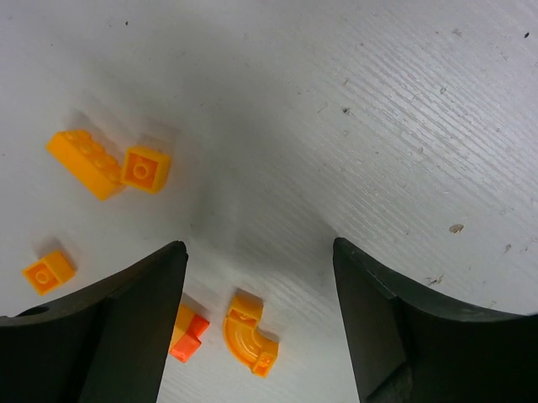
Where does the small orange block at (x=53, y=270) sit, left or right, with respect to the gripper? left
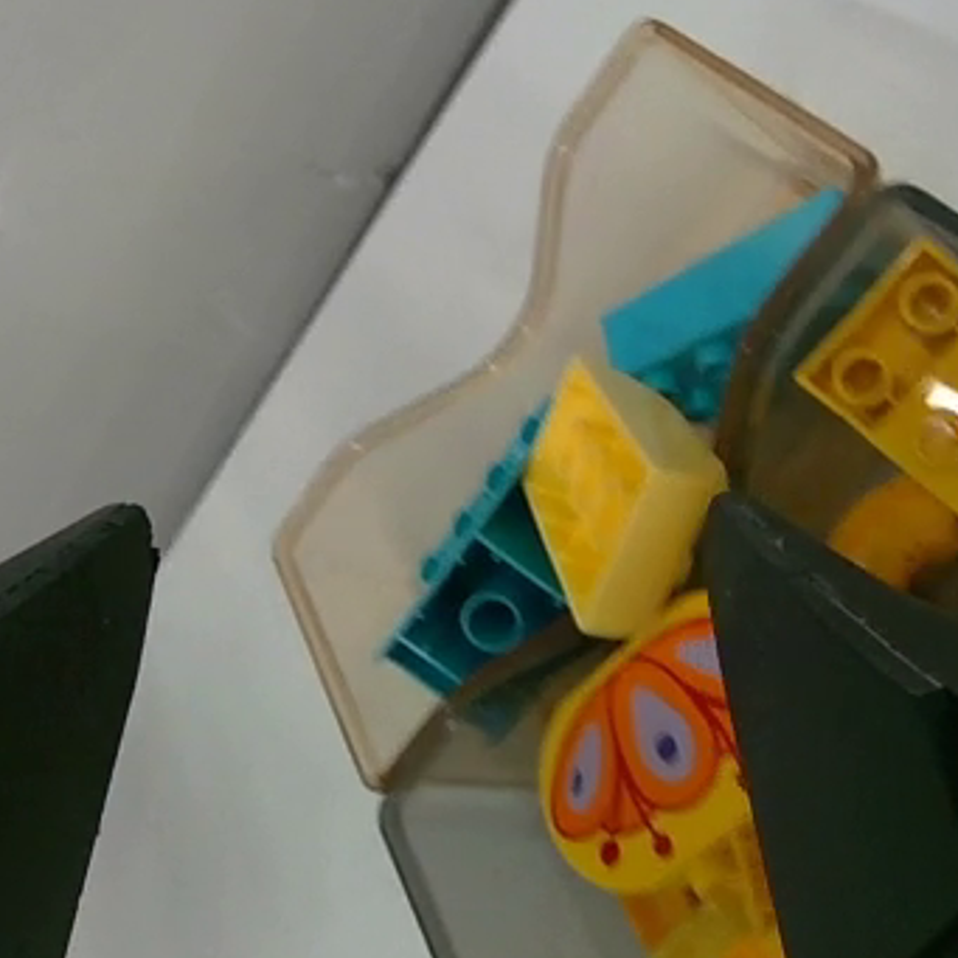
Where does the square yellow block at (x=619, y=484) sit, left or right, with respect to the gripper? right
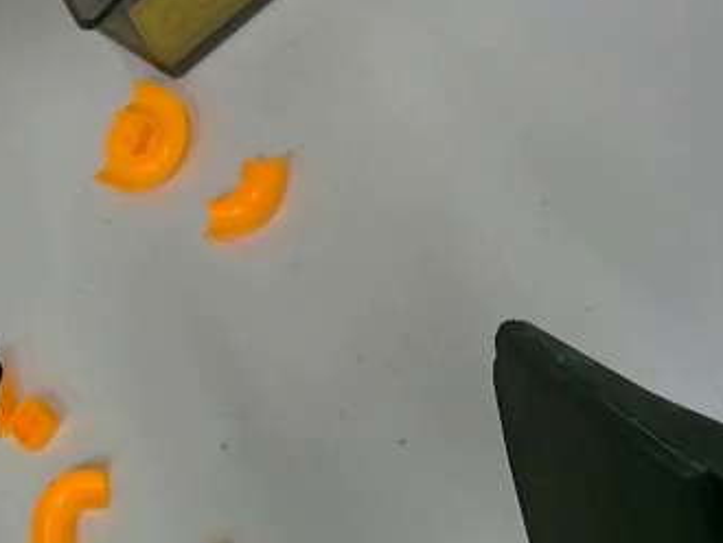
Where does the orange curved lego at (x=77, y=491) sit, left or right, with respect to the gripper? left
